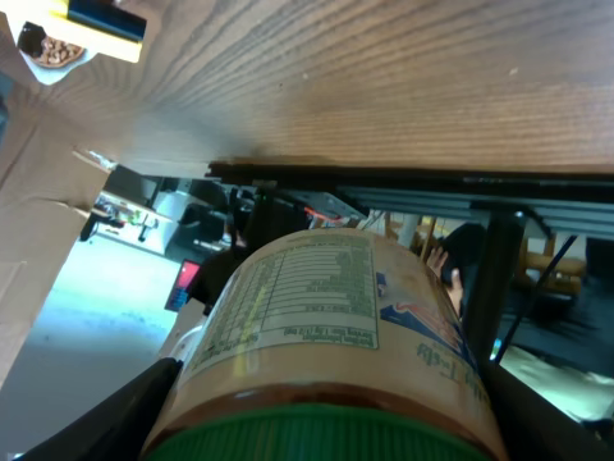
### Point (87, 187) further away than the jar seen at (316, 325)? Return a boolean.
True

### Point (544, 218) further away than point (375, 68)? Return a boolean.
True

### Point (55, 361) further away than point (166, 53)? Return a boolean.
True

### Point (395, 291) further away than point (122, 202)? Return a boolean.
False

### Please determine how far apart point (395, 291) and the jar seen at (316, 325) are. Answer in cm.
About 2.0 centimetres

